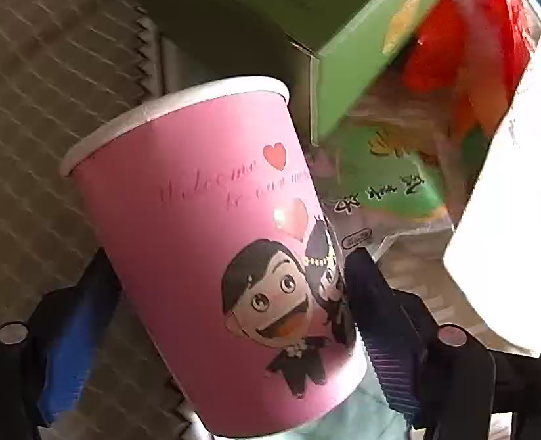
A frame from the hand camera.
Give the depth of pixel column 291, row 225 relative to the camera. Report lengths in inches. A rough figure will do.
Approx. 4 inches

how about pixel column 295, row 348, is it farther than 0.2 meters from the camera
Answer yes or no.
No

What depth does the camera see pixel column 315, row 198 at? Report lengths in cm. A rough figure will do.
Approx. 11 centimeters

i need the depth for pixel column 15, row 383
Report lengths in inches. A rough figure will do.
Approx. 2 inches

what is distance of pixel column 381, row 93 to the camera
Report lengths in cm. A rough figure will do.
Approx. 19 centimeters

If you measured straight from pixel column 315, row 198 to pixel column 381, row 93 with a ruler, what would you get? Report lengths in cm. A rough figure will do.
Approx. 11 centimeters

